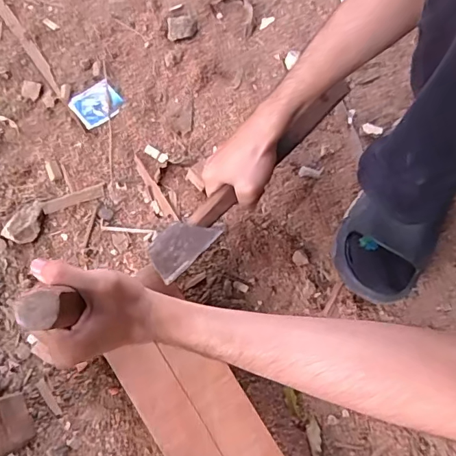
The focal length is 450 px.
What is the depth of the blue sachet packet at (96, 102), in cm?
65.1
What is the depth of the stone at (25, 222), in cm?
60.8
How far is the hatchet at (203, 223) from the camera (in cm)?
51.5
